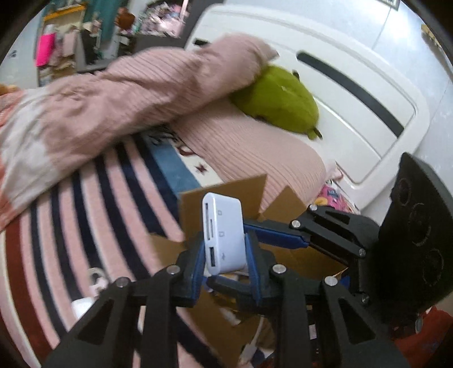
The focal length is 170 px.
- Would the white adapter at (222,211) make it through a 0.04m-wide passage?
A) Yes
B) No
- A
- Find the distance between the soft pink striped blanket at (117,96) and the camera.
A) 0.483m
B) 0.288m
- B
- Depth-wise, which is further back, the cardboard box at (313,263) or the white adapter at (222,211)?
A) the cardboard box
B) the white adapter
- A
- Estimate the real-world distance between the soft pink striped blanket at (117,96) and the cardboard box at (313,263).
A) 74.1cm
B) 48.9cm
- B
